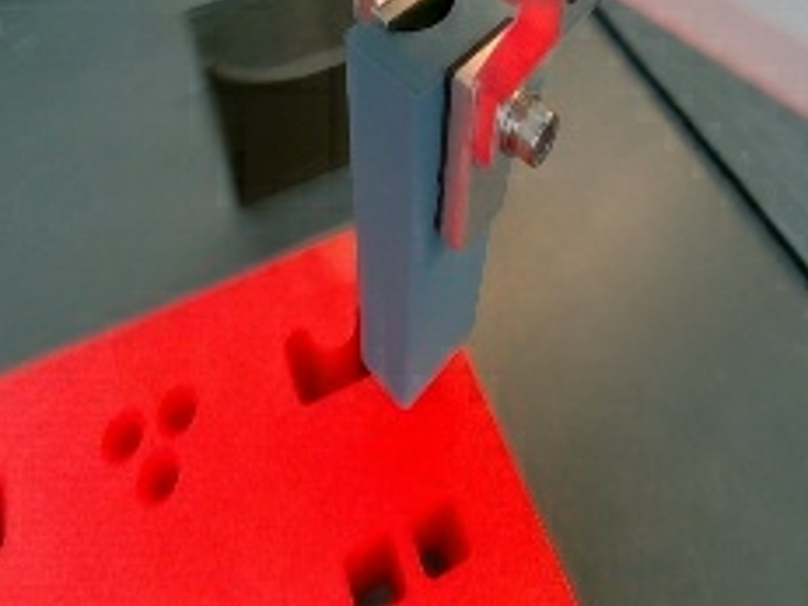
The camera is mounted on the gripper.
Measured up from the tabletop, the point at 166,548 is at 5.0cm.
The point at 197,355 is 4.9cm above the tabletop.
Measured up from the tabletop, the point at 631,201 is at 0.0cm.
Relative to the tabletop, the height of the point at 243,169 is 2.0cm.
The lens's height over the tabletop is 24.2cm.
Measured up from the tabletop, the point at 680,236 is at 0.0cm.
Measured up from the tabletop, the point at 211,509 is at 5.0cm.
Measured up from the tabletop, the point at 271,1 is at 3.2cm.
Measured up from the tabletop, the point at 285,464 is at 5.0cm.
